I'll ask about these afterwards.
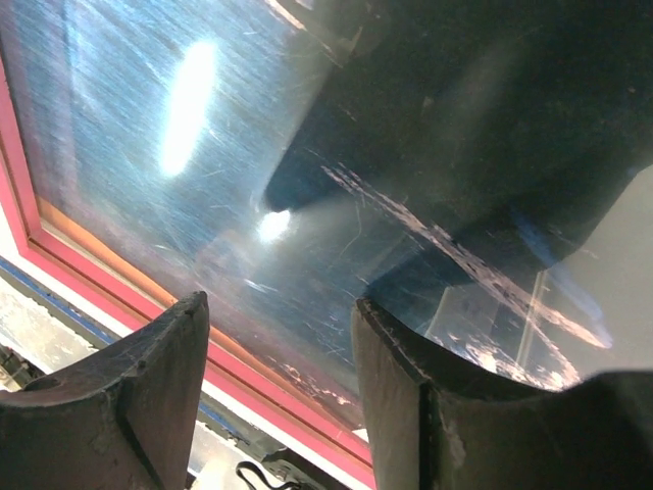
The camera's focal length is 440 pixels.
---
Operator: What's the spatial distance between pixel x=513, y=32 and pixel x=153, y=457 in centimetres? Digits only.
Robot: 10.3
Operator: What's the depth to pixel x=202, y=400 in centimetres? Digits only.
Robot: 36.1
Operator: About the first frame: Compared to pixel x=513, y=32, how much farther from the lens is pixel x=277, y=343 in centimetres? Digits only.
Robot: 12.9
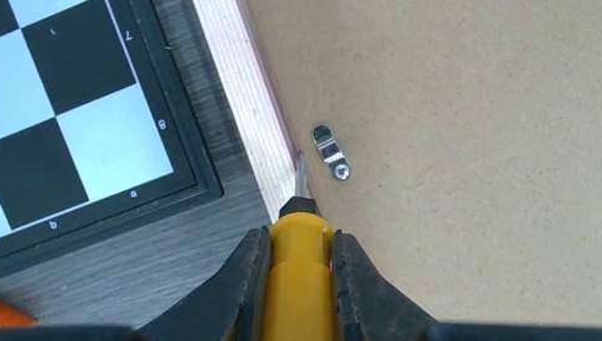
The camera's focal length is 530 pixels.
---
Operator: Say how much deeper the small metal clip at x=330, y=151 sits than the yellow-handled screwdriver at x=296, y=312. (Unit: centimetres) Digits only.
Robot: 11.7
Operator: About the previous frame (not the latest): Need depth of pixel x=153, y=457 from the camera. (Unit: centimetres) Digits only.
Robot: 8.5
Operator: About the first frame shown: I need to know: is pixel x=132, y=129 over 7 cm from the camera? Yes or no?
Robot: yes
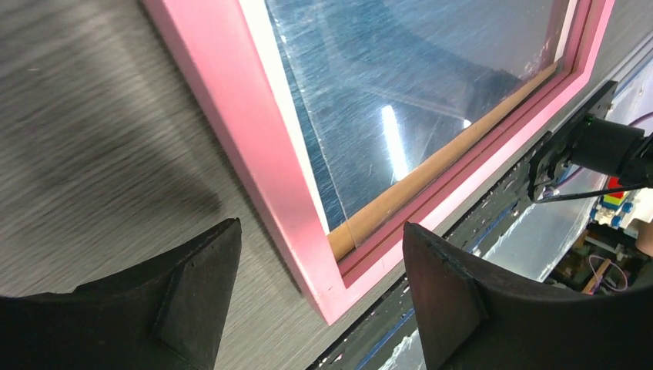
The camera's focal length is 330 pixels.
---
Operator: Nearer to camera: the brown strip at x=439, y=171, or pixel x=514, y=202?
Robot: brown strip at x=439, y=171
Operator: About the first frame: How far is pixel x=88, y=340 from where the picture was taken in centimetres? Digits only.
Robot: 39.1
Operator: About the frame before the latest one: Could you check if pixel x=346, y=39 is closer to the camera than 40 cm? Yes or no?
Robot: yes
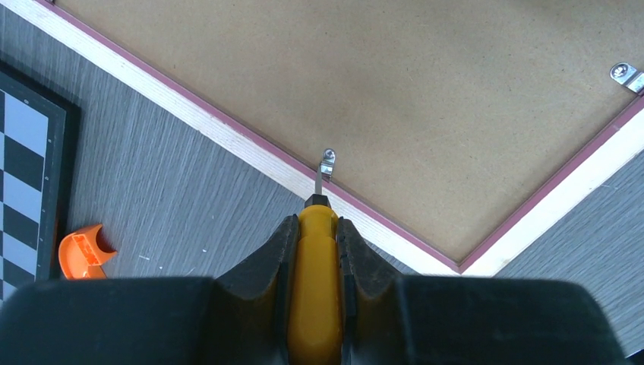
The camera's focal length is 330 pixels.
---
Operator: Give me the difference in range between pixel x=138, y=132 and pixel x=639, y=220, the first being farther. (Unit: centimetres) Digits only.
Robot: 6.2
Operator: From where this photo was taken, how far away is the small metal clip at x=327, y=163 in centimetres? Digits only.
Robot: 20.5
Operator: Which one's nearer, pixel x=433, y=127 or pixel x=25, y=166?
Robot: pixel x=433, y=127
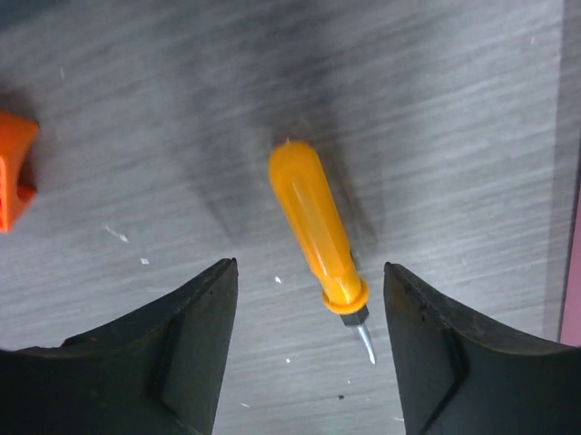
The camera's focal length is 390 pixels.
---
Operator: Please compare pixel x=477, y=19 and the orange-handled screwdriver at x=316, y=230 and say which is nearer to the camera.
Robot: pixel x=477, y=19
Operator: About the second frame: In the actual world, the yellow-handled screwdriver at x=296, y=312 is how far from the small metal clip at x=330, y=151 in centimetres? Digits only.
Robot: 12.1
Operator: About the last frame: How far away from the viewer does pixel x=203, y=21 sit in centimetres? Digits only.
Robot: 10.1
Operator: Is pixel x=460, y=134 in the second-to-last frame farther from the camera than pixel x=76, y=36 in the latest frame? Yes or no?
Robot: yes
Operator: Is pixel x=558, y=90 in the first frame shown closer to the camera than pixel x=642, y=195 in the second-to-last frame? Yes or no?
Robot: yes
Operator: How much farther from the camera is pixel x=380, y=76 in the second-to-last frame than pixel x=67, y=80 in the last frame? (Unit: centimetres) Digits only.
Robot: 6.4
